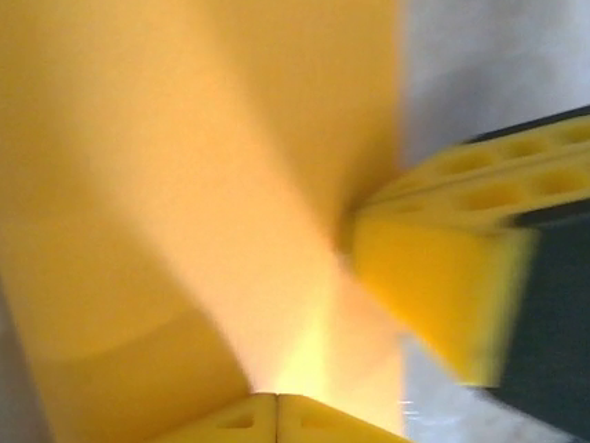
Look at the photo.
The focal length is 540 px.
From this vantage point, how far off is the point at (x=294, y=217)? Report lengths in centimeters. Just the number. 10.6
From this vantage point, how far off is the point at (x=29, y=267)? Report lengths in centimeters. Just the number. 6.8
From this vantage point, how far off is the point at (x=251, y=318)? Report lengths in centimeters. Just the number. 10.2
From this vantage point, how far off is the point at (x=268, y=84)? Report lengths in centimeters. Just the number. 9.3
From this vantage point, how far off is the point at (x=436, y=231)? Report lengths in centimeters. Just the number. 9.8
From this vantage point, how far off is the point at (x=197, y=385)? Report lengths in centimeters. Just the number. 9.4
